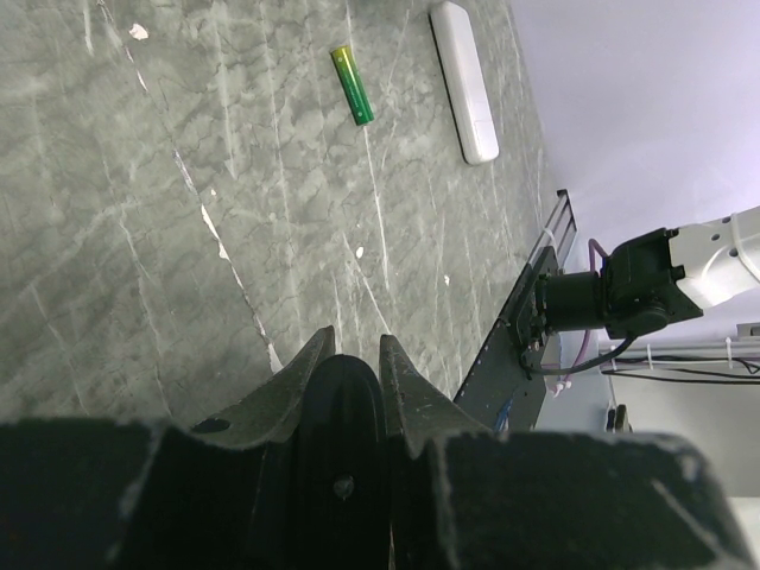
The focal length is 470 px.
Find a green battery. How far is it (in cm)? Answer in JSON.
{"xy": [344, 62], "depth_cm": 26.1}
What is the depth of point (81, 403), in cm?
13.8
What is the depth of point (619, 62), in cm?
61.8
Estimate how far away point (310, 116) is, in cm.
24.1
